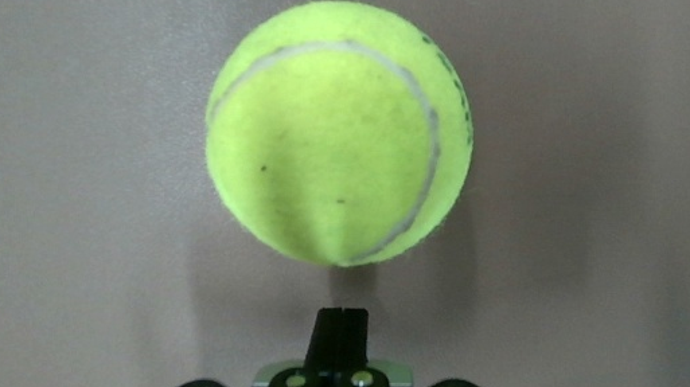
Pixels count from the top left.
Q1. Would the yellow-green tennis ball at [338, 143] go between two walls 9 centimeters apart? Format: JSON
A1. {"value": true}

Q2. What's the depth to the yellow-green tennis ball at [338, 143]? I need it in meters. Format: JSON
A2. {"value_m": 0.108}

